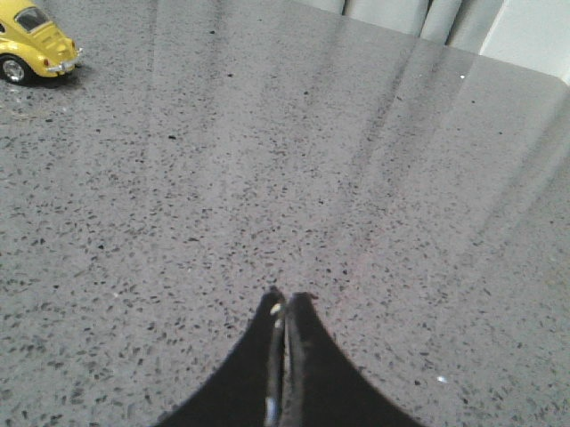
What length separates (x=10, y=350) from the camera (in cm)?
13.5

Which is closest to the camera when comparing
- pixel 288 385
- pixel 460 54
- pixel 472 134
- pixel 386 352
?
pixel 288 385

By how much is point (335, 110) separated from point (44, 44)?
0.19 meters

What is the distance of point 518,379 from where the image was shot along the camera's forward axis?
0.17 meters

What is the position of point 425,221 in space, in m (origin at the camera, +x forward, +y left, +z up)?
(0.242, -0.076, -0.010)

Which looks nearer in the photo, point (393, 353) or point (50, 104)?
point (393, 353)

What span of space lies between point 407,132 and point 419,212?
10.1cm

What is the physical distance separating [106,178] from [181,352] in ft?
0.33

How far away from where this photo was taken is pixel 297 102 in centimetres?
32.6

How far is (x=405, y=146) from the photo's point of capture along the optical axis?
311 millimetres

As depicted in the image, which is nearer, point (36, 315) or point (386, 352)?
point (36, 315)

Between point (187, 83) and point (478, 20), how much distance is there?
0.43 metres

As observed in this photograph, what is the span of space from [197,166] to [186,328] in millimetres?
101

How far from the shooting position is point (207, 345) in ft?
0.50

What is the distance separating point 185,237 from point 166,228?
0.01 metres

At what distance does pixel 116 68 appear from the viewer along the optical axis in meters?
0.30

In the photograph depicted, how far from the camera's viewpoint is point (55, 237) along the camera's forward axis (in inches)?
6.80

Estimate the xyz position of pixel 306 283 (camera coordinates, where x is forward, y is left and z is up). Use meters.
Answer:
(0.185, -0.008, -0.034)

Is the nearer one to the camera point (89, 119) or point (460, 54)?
point (89, 119)

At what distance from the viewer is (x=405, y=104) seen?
376 millimetres

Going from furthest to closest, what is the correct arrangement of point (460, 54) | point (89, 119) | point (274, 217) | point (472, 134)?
point (460, 54) > point (472, 134) > point (89, 119) > point (274, 217)

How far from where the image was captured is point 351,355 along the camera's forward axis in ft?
0.53

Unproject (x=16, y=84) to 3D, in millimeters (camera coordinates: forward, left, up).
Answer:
(253, 156, 69)
